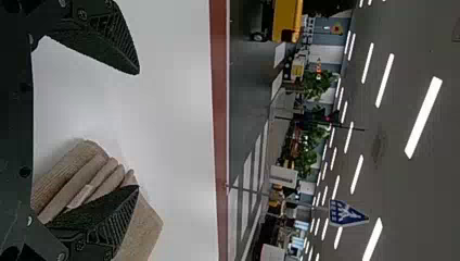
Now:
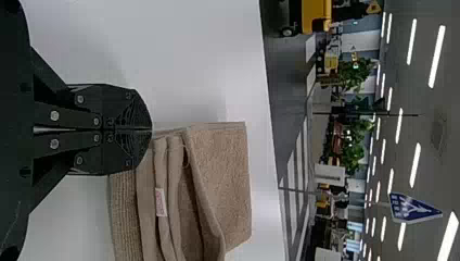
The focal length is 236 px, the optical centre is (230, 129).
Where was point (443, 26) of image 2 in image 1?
[392, 55]
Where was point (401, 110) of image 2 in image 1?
[352, 123]
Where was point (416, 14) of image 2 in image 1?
[374, 39]
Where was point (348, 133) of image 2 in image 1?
[306, 138]
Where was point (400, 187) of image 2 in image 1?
[343, 193]
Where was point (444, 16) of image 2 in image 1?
[394, 46]
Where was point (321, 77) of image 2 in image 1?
[287, 83]
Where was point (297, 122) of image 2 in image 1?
[259, 123]
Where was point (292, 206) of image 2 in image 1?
[244, 204]
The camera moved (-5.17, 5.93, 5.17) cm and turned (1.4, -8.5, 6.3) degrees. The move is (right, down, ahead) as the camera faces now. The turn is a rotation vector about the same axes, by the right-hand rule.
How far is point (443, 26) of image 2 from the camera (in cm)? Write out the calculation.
Match in image 1: (392, 55)
Lens distortion: small
Without the rotation = (392, 55) rotated by (-1.4, 8.5, -6.3) degrees = (437, 31)
Shift in x = 437 − 443 = -6 px, too small to triangulate
Depth ≈ 466.2 cm
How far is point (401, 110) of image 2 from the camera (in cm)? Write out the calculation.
Match in image 1: (352, 123)
Lens distortion: small
Without the rotation = (352, 123) rotated by (-1.4, 8.5, -6.3) degrees = (399, 112)
Shift in x = 399 − 401 = -2 px, too small to triangulate
Depth ≈ 716.7 cm
